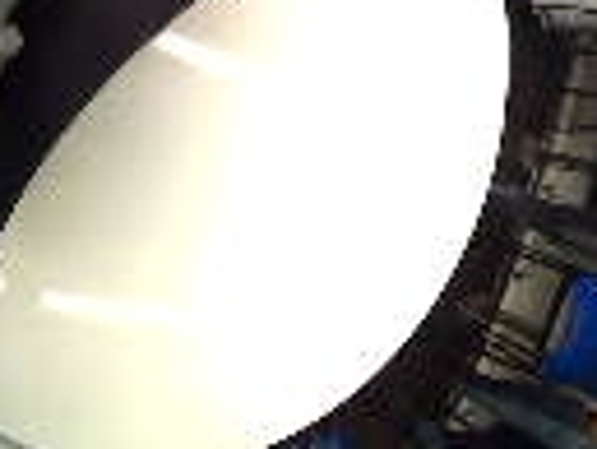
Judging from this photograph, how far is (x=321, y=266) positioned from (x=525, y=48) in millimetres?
2088

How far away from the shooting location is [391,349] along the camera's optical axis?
0.616m

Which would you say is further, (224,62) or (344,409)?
(344,409)

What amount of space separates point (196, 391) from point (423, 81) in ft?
1.739

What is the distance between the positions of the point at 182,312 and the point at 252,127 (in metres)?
0.226

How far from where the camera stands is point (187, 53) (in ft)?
1.081

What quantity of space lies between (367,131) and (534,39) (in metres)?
2.121

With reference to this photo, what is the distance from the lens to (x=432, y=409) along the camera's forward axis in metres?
2.235

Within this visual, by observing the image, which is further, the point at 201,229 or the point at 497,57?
the point at 497,57

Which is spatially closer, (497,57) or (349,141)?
(349,141)

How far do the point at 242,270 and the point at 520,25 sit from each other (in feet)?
7.077

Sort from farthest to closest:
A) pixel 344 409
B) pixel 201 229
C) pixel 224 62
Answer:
1. pixel 344 409
2. pixel 201 229
3. pixel 224 62

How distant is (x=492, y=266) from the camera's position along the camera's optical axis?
210.5 cm

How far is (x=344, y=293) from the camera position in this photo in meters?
0.525

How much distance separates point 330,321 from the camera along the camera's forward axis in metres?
0.532

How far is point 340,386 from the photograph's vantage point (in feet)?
1.922

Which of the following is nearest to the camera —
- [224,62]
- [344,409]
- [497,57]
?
[224,62]

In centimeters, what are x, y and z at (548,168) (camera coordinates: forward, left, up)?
(220.6, -188.4, 33.8)

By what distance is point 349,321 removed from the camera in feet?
1.796

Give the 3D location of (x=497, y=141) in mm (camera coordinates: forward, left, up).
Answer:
(583, -375, 148)

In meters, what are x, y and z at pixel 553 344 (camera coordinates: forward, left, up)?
(1.236, -0.996, -0.591)

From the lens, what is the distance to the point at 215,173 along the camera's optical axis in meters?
0.387

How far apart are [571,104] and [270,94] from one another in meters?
2.874
